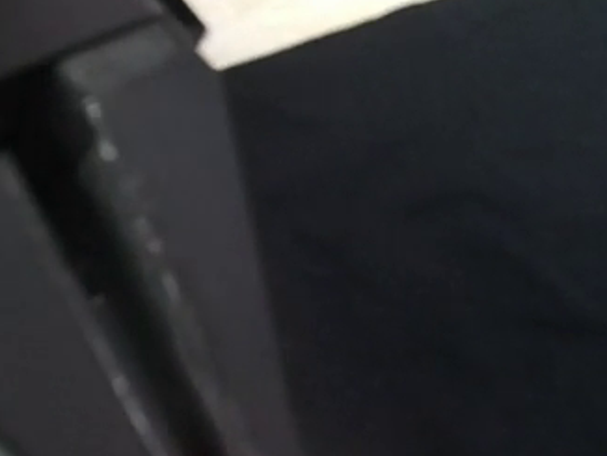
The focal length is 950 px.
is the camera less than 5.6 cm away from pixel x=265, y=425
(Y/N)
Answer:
N
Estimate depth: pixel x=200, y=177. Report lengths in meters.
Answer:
around 0.099 m
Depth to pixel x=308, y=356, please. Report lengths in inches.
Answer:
around 13.3 in
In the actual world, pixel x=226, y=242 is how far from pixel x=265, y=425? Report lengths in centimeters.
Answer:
around 2.0 cm
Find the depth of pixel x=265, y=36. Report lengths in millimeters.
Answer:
around 460 mm
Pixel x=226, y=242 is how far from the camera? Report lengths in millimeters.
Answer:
around 100 mm
